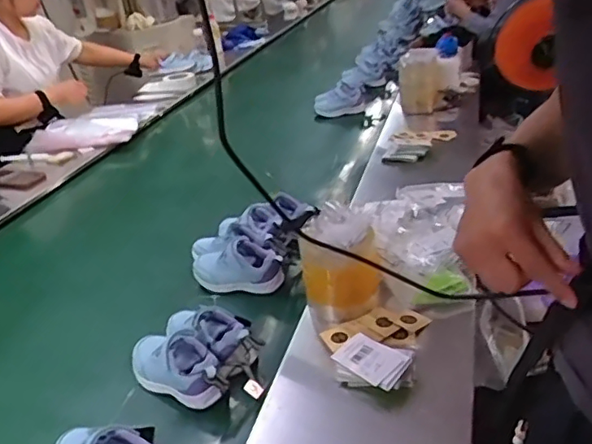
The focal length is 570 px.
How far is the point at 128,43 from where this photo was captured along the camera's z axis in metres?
2.159

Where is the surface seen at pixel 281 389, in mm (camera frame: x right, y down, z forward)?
(-17, 205, 703)

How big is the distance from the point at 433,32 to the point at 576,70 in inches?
70.44

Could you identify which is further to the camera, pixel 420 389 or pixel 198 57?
pixel 198 57

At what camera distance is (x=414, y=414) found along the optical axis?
0.657 meters

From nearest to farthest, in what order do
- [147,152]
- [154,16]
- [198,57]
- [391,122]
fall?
1. [391,122]
2. [147,152]
3. [198,57]
4. [154,16]

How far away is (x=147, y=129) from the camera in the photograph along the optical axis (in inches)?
68.10

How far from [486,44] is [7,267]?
1.789m

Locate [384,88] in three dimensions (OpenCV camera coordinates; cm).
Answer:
(28.8, -43.7, 187.7)

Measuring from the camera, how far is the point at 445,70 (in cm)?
165.2

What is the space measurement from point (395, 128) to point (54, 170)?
0.897 meters

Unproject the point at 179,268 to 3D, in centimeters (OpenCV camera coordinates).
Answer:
(-20.8, 8.3, 102.2)

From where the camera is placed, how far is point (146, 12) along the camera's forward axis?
7.620 ft

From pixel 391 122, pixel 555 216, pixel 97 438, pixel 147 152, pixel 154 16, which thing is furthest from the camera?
pixel 154 16

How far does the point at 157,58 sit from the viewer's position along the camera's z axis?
212.8 centimetres

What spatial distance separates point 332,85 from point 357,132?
0.640 ft

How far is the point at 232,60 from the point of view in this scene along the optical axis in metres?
2.573

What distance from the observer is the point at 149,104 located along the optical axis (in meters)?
1.747

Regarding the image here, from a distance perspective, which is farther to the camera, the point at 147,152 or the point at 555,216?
the point at 147,152

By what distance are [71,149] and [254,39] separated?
47.82 inches

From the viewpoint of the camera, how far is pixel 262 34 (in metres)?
2.589

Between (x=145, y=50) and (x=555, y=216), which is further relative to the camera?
(x=145, y=50)

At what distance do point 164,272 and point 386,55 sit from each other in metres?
1.268
